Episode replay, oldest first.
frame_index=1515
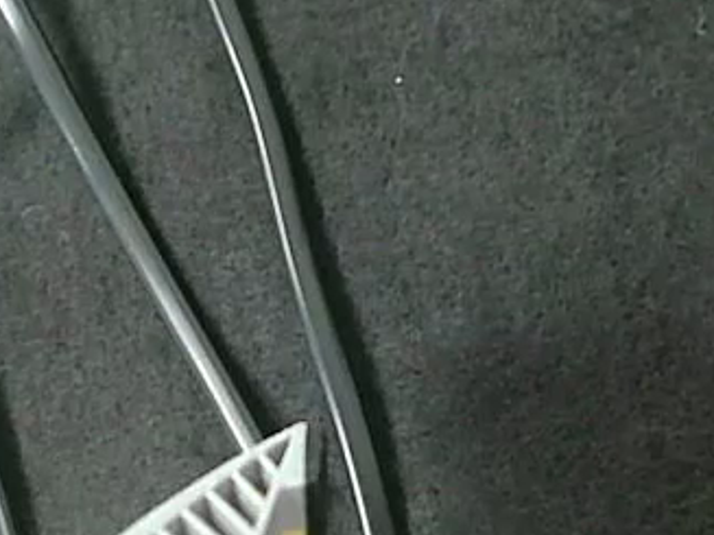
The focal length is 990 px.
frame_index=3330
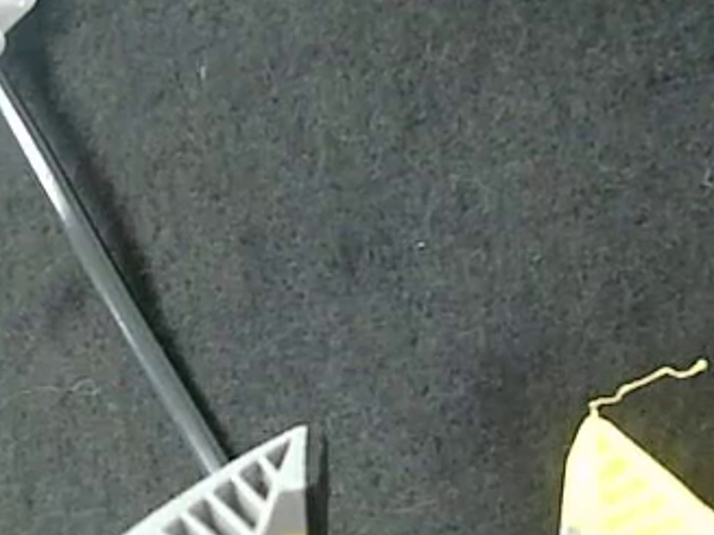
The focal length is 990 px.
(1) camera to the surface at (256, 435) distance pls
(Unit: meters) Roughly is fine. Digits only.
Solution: 0.16
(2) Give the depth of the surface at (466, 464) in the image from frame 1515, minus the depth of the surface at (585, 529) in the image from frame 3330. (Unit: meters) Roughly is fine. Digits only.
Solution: 0.03
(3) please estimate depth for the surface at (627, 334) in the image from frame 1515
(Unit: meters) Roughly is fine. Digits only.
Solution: 0.14
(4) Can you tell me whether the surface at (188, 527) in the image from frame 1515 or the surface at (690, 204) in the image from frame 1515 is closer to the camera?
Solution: surface at (188, 527) in the image from frame 1515
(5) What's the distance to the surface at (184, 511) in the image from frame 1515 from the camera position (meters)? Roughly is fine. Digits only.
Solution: 0.10
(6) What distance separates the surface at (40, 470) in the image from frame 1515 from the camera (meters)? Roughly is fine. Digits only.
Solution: 0.16
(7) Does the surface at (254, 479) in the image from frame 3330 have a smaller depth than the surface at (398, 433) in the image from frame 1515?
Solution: Yes
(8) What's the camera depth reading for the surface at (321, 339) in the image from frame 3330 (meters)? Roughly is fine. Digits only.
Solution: 0.16
